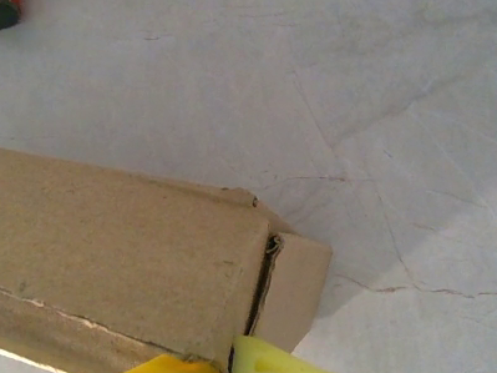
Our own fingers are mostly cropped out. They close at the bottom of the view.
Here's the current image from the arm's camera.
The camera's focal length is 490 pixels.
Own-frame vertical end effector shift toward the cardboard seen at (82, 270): up
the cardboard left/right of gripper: left
